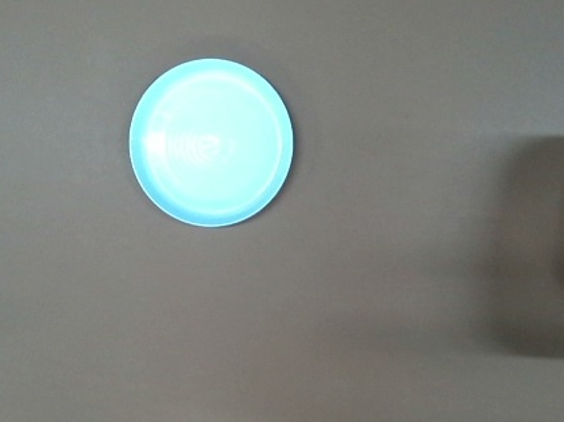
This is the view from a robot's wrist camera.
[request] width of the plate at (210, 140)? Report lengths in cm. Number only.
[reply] 18.5
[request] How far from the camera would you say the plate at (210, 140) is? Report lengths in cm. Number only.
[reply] 59.0
